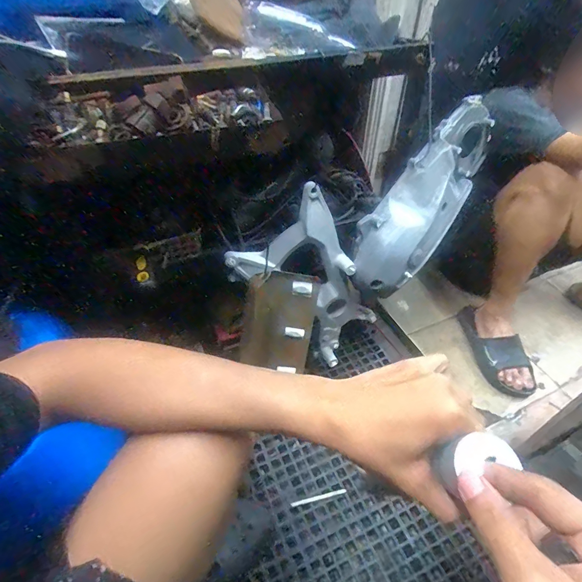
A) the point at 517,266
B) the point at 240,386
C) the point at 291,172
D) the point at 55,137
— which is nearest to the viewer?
the point at 240,386

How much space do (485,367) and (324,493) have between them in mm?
519

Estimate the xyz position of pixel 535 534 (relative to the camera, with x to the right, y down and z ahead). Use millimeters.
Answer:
(138, 138, 204)

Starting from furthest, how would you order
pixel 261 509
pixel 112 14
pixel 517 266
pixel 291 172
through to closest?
pixel 517 266, pixel 261 509, pixel 291 172, pixel 112 14

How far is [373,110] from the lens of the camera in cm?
88.5

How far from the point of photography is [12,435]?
279 mm

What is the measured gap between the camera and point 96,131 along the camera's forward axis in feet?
1.29

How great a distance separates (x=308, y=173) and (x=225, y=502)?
0.56m

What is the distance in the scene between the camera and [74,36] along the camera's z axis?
0.48 metres

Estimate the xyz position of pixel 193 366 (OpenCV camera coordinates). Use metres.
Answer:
(-0.079, 0.061, 0.291)

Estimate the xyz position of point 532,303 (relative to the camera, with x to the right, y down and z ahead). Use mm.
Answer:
(762, 39, 1139)

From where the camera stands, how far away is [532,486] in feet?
0.67

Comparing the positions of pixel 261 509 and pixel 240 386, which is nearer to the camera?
pixel 240 386

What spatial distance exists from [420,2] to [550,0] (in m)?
0.30

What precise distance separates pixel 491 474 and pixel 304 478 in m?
0.65

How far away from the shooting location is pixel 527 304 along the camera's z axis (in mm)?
1133

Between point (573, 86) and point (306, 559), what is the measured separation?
148.6cm

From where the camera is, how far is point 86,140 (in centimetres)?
39.4

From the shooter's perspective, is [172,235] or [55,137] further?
[172,235]

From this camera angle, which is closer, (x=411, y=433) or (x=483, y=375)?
(x=411, y=433)

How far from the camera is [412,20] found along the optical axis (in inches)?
29.19

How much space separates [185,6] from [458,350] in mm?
967

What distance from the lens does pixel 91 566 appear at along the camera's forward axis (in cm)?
26.5
